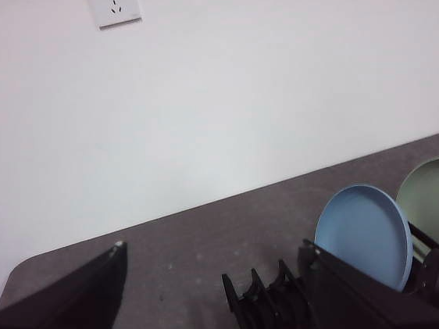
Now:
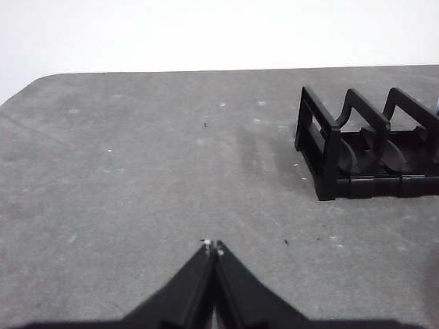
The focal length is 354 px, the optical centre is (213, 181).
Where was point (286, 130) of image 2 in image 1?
[221, 289]
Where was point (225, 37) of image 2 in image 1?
[158, 194]
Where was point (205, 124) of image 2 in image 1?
[160, 297]
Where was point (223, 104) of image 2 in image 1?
[170, 266]
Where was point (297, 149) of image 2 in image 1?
[231, 311]
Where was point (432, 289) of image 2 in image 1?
out of view
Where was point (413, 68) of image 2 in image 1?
[305, 178]
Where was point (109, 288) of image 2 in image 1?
out of view
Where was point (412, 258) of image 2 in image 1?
out of view
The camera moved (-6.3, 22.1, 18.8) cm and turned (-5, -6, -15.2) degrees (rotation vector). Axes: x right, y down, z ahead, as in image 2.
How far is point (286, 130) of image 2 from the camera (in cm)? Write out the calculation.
Same point in image 1: (221, 289)
Lens distortion: small
Corrected for the turn = (221, 289) rotated by (5, 6, 15.2) degrees = (233, 260)
Disparity in y = 260 - 130 = 130 px
Pixels from centre = 260 - 181 = 79 px
Depth = (focal length · move down - pixels from centre · move ahead) / disparity = (354 · 22.1 - 79 · 18.8) / 130 = (7823.4 - 1485.2) / 130 = 6338.2 / 130 = 48.8 cm
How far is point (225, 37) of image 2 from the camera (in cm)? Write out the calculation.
Same point in image 1: (158, 194)
Lens distortion: small
Corrected for the turn = (158, 194) rotated by (5, 6, 15.2) degrees = (198, 154)
Disparity in y = 154 - 37 = 117 px
Pixels from centre = 154 - 181 = -27 px
Depth = (focal length · move down - pixels from centre · move ahead) / disparity = (354 · 22.1 - (-27) · 18.8) / 117 = (7823.4 - (-507.6)) / 117 = 8331 / 117 = 71.2 cm
